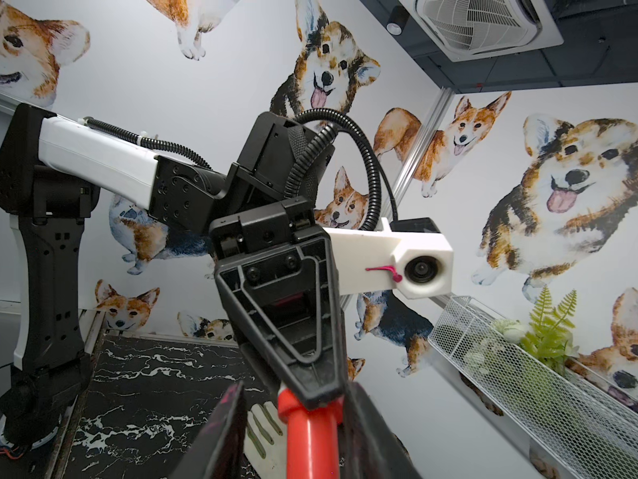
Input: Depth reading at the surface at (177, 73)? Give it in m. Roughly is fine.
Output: 0.53 meters
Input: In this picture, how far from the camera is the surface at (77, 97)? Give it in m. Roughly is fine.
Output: 0.48 meters
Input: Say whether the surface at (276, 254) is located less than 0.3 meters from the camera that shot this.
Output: Yes
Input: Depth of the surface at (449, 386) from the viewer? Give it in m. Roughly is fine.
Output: 0.67 meters
